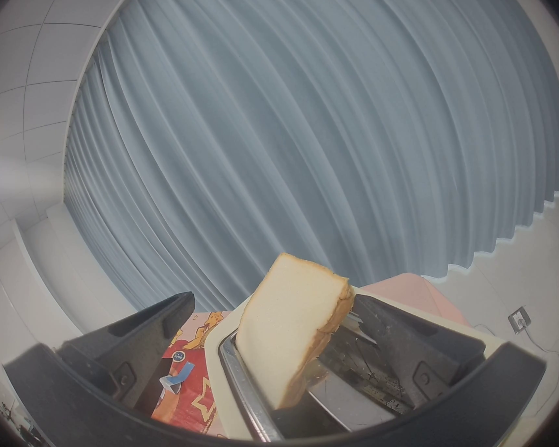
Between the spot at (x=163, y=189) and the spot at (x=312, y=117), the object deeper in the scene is the spot at (x=163, y=189).
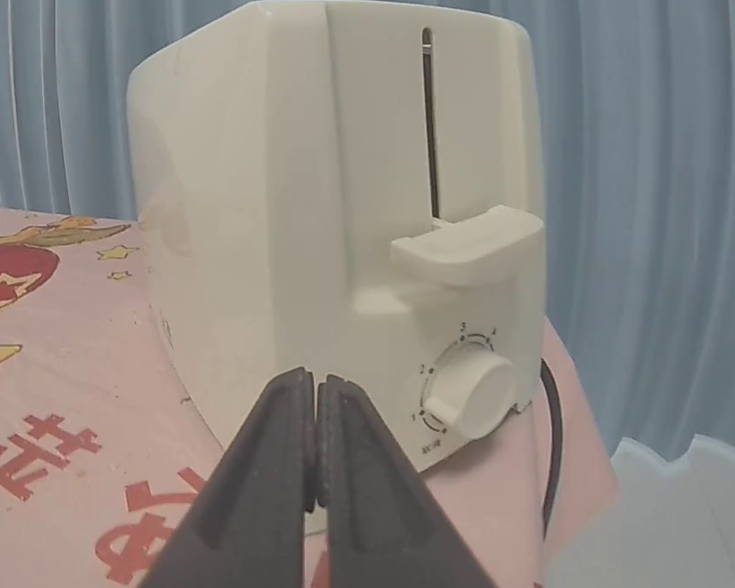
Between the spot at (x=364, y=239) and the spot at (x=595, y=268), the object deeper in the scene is the spot at (x=595, y=268).
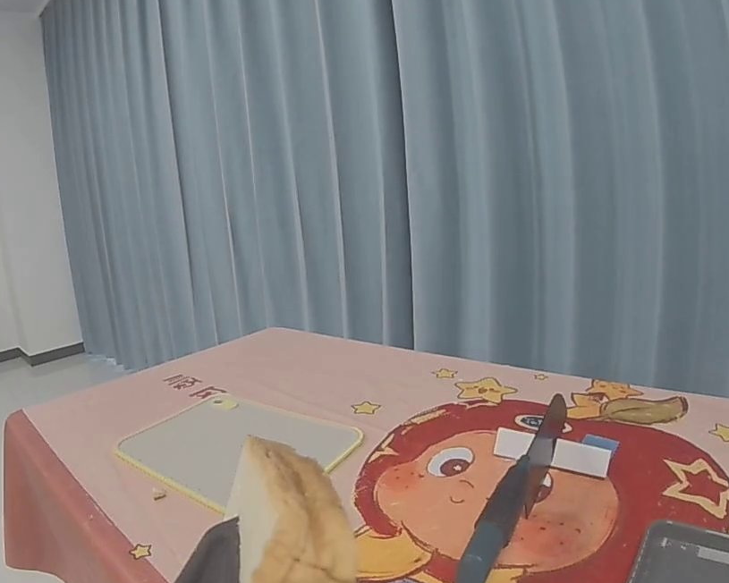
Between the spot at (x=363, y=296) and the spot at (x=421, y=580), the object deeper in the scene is the spot at (x=363, y=296).
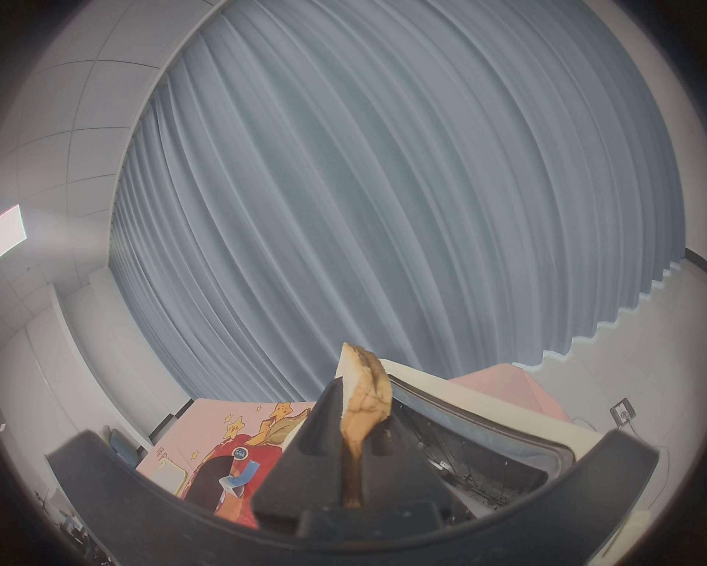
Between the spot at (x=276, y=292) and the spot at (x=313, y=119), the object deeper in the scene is the spot at (x=276, y=292).
